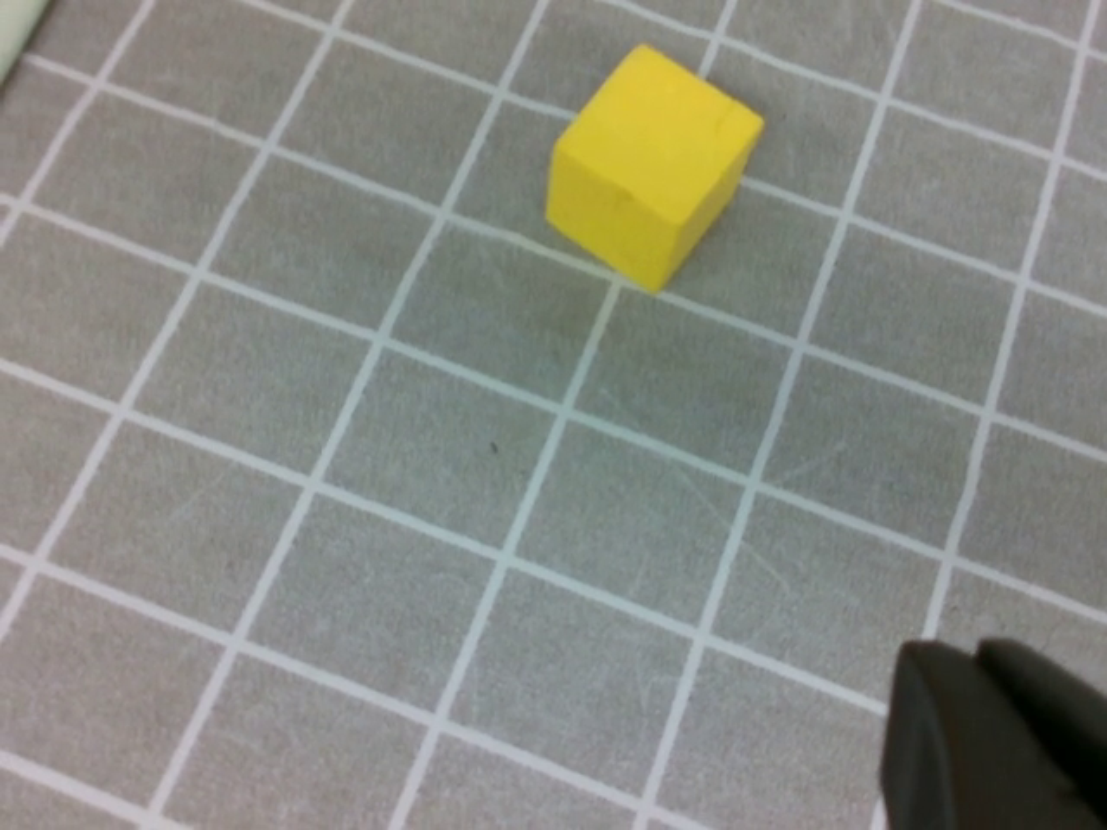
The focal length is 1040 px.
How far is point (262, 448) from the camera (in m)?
0.248
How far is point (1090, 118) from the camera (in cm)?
29.3
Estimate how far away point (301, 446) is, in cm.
24.9
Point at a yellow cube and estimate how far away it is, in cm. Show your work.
Position in the image: (654, 165)
Edges: (589, 253), (704, 80)
Span in the image = sqrt((704 - 589)^2 + (253 - 80)^2) = 208 px
Physical span: about 4.9 cm
Depth = focal length * physical span / span in the image = 1040 * 4.9 / 208 = 24.5 cm
